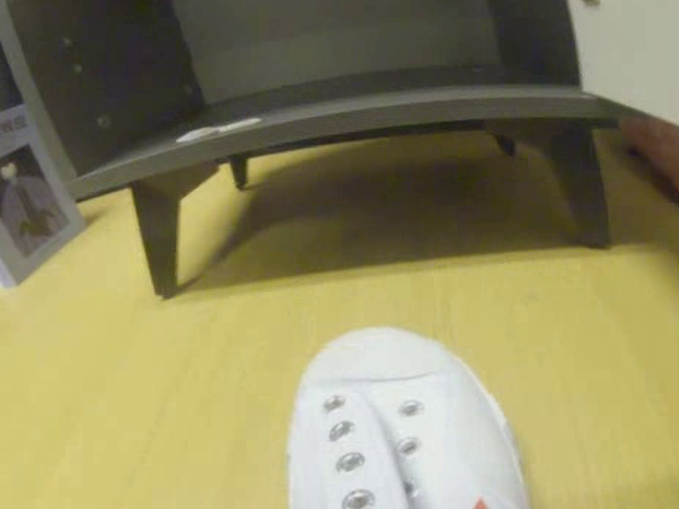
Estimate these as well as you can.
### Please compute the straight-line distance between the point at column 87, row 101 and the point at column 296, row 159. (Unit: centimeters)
36.9 centimeters

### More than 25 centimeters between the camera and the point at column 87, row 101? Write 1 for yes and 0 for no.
1

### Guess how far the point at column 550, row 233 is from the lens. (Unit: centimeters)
I'd estimate 36.1 centimeters.

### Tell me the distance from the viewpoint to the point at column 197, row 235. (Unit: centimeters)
That's 47.6 centimeters.

